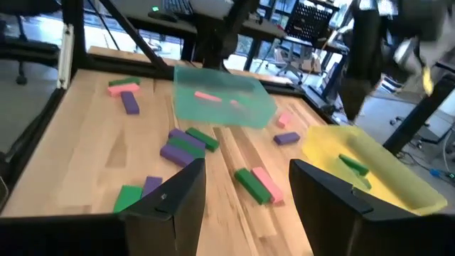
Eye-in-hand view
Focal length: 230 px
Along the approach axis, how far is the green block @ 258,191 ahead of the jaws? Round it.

About 24 centimeters along the axis.

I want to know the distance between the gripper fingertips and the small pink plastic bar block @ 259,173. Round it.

I estimate 34 centimeters.

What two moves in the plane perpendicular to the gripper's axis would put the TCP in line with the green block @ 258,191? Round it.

Shift 4 centimeters right and 19 centimeters down.

